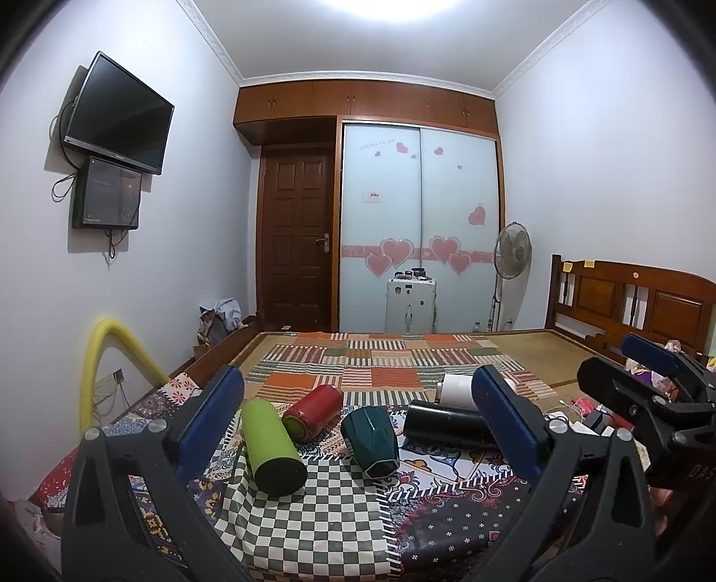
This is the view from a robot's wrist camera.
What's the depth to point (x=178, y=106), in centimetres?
Roughly 118.2 centimetres.
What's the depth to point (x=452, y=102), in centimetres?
Roughly 208.7 centimetres.
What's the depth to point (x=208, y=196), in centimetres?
Roughly 185.5 centimetres.
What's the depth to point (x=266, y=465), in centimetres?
Roughly 24.5 centimetres.
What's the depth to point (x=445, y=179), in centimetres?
Roughly 222.3 centimetres.
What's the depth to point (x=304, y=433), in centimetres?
Roughly 35.9 centimetres.
